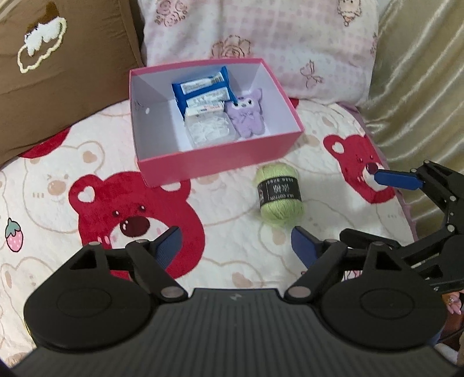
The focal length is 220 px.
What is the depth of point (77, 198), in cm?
31.5
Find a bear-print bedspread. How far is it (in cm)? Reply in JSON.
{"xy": [130, 209], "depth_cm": 33.3}
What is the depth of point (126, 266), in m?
0.082
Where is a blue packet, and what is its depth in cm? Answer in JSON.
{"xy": [200, 88], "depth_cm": 38.7}
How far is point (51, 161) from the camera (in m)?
0.319
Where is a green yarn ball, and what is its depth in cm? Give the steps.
Position in the image: (280, 195)
Endpoints: (273, 163), (284, 226)
Size in pixels = √((284 - 273)² + (226 - 163)²) = 64 px
Actual size ≈ 10.5 cm
Distance = focal length × actual size / size in pixels = 220 × 10.5 / 64 = 36.1 cm
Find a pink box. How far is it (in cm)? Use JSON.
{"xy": [220, 162], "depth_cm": 34.7}
